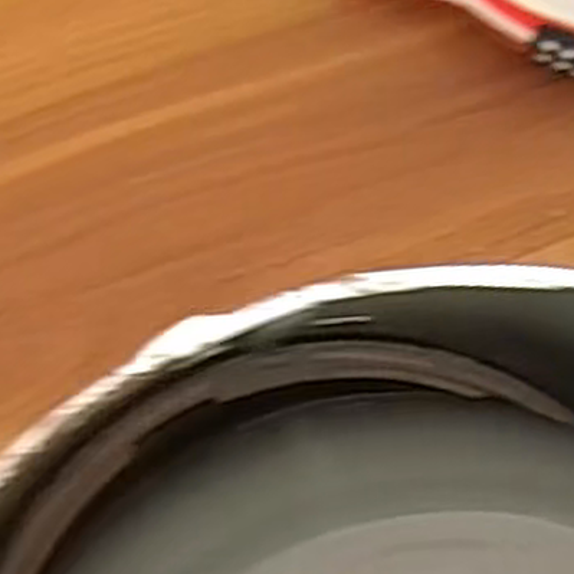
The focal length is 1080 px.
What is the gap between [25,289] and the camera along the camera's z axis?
0.317 metres

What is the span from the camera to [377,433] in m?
0.216

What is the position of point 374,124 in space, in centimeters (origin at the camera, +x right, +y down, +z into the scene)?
(2.7, -4.9, 33.1)

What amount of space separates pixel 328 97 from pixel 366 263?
0.054 metres

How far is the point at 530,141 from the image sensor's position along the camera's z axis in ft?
1.081

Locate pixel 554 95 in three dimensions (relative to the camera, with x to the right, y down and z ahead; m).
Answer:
(0.083, -0.059, 0.332)

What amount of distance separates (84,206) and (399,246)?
0.094 metres

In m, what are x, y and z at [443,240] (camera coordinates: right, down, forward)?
(0.047, -0.014, 0.323)

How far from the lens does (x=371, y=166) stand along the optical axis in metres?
0.328

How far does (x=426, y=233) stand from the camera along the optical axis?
32.3cm

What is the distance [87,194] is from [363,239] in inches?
3.24

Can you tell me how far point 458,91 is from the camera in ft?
1.087

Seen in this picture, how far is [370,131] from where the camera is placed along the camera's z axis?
33.1cm

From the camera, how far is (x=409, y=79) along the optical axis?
333 millimetres

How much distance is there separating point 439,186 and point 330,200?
1.32 inches

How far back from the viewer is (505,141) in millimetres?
329
